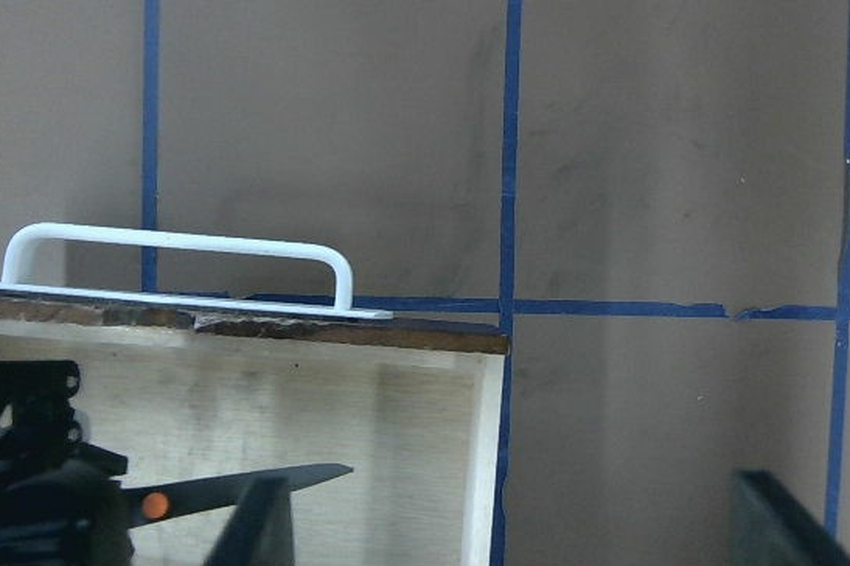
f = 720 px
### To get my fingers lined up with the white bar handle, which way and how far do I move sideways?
left by 8.7 inches

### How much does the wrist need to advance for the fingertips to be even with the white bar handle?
7.5 inches

